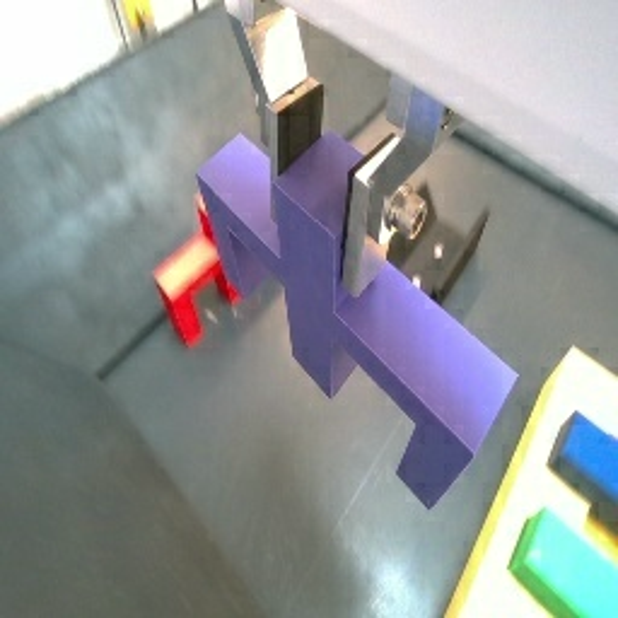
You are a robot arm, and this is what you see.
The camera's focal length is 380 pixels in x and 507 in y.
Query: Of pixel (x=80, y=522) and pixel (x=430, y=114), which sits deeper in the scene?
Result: Pixel (x=80, y=522) is more distant.
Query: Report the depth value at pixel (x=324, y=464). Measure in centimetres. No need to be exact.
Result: The depth is 36 cm.
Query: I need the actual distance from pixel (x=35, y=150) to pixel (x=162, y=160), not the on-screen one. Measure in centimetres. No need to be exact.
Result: About 12 cm, straight-line.
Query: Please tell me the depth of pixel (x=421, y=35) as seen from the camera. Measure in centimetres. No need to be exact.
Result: I'd estimate 7 cm.
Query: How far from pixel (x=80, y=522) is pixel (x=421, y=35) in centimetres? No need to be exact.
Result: I'd say 31 cm.
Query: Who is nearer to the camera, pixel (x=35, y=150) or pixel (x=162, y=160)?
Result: Pixel (x=35, y=150) is the nearer one.
